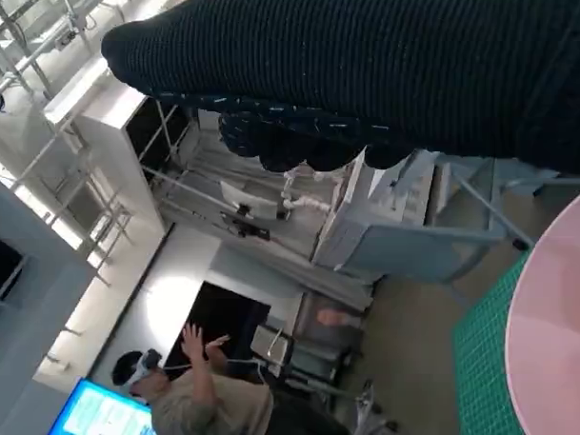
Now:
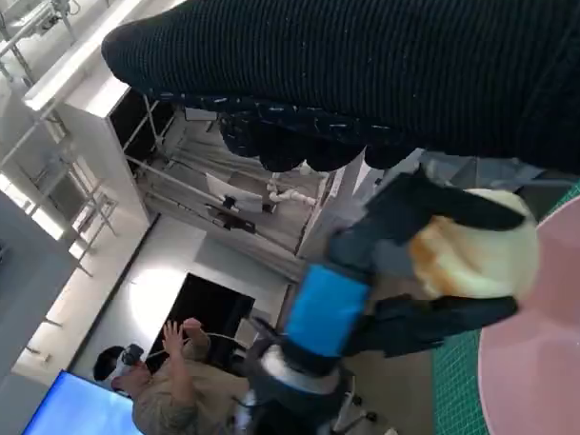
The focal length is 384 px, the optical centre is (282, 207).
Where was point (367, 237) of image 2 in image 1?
moved
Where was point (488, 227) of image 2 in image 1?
moved
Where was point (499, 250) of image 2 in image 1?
moved
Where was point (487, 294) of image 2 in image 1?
moved
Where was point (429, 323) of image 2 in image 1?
moved
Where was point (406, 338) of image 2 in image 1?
moved
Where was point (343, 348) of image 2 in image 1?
moved
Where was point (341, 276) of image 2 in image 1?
moved
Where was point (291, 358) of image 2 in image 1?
moved
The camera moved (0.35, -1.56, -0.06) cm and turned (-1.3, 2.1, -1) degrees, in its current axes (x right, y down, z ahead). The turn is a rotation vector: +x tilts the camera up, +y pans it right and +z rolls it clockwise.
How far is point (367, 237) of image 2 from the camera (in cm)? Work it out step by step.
Match in image 1: it moved, so can't triangulate
Depth by eye ~ 17.3 cm
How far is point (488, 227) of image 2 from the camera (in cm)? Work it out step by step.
Match in image 1: it moved, so can't triangulate
Depth by eye ~ 17.3 cm
